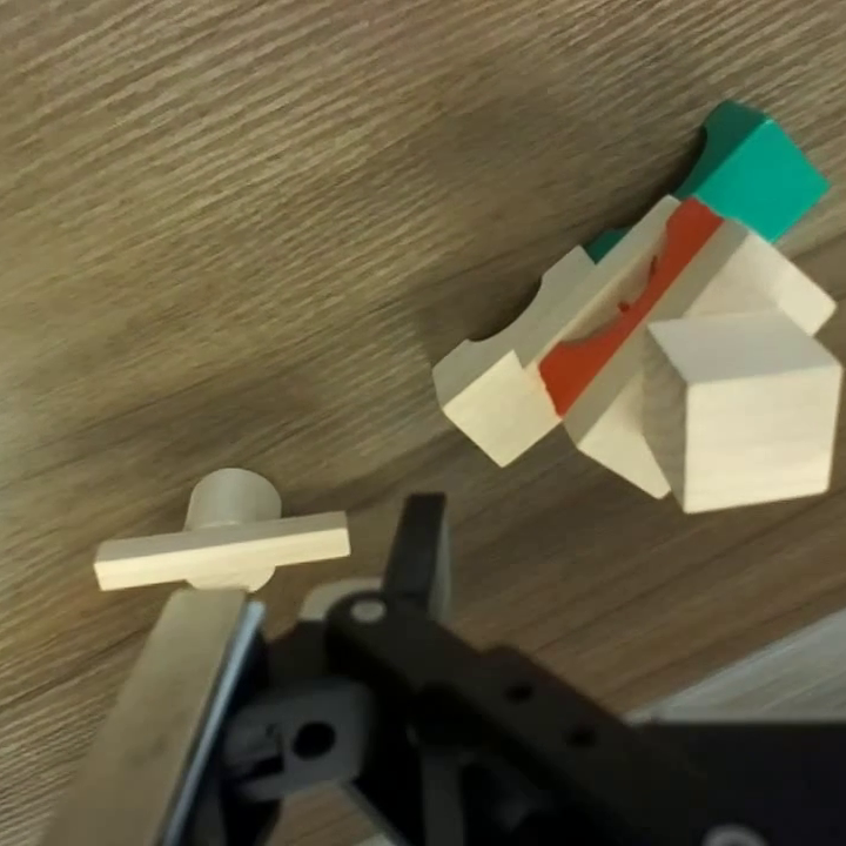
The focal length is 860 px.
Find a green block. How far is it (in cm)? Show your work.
Position in the image: (754, 178)
Edges: (704, 147), (815, 201)
Size in pixels = √((815 − 704)² + (201 − 147)²) = 123 px
Real size ≈ 3.5 cm
Depth = focal length × real size / size in pixels = 860 × 3.5 / 123 = 24.5 cm
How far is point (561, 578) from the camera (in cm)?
33.5
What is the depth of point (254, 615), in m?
0.11
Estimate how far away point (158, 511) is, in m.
0.28
